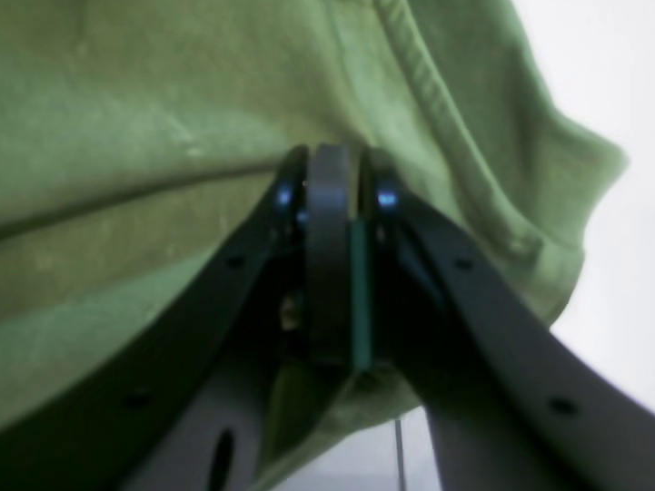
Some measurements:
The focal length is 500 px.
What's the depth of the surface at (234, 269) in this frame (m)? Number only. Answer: 0.082
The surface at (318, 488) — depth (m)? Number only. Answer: 0.128
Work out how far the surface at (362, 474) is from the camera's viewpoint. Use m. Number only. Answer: 0.128
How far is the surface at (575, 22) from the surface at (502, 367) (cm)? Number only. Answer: 9.1
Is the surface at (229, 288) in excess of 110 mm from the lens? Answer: No.
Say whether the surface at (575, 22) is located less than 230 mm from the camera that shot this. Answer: Yes.
